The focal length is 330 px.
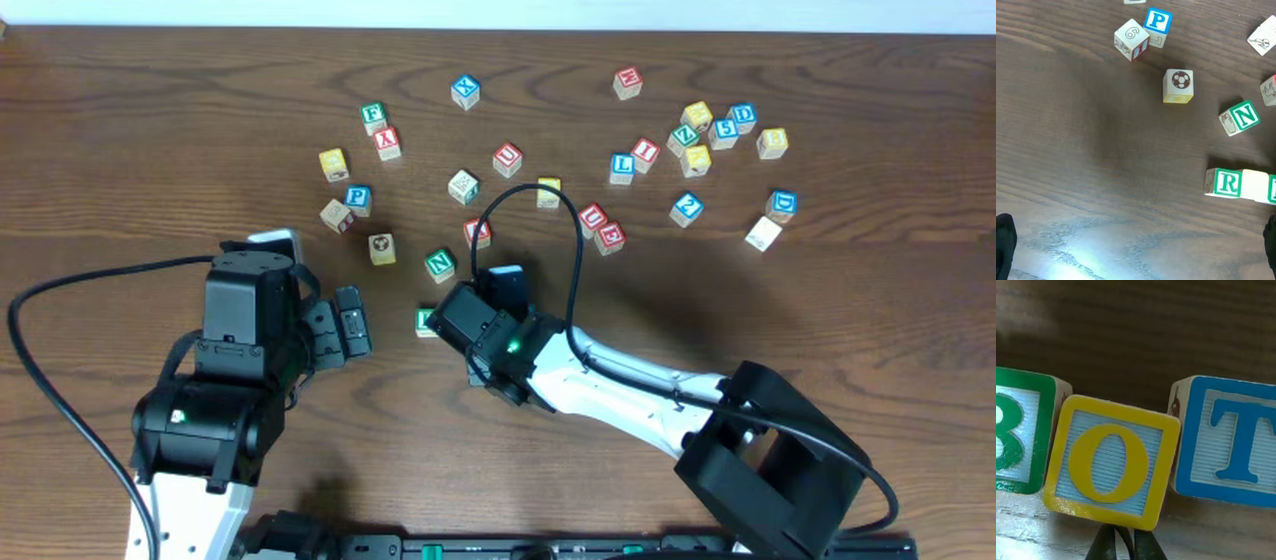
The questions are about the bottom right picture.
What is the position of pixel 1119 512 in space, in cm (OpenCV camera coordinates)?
(-0.4, 2.3, 8.2)

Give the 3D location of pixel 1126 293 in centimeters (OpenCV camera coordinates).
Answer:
(-0.3, -4.1, 10.9)

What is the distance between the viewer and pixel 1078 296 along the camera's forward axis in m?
0.108

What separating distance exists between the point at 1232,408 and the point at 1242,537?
56mm

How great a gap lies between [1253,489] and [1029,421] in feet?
0.189

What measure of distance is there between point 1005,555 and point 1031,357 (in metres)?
0.069

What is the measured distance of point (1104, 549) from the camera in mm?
75

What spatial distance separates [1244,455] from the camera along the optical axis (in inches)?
3.26

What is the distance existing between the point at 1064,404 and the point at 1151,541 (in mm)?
39

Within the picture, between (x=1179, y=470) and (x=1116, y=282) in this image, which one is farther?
(x=1116, y=282)

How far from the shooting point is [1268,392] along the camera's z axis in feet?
0.270

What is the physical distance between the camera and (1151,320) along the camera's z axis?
0.360ft

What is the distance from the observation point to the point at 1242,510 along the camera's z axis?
0.115 metres

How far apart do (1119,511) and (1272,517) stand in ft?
0.204

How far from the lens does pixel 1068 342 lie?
0.109 metres

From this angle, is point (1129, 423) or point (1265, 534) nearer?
point (1129, 423)

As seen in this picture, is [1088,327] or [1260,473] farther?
[1088,327]

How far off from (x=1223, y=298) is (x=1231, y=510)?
7.1 cm

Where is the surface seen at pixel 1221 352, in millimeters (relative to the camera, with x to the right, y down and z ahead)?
(28, -22, 112)

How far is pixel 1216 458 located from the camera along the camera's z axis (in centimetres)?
8.2

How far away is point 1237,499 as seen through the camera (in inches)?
3.28
